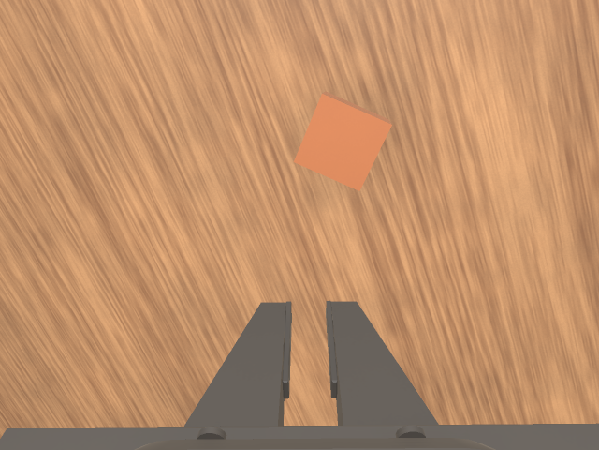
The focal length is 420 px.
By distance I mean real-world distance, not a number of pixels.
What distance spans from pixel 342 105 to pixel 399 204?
6.9cm

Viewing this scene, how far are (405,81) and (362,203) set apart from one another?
6.8 cm

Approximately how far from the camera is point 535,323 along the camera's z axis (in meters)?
0.251

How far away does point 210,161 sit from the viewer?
0.797 feet

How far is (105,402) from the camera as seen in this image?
31.7 centimetres

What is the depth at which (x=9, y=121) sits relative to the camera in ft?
0.822

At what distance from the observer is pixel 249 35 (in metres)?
0.217

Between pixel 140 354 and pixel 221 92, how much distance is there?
0.623 ft

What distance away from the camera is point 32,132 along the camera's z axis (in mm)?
251

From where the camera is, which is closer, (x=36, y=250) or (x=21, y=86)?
(x=21, y=86)

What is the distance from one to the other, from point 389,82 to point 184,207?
0.449 ft

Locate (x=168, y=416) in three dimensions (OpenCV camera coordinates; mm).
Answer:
(-98, 142, 314)

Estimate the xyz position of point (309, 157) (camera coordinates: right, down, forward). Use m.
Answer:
(0.005, -0.034, 0.210)

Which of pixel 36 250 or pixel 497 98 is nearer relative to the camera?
pixel 497 98

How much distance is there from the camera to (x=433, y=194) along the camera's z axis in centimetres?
23.3

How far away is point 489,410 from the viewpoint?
275 mm
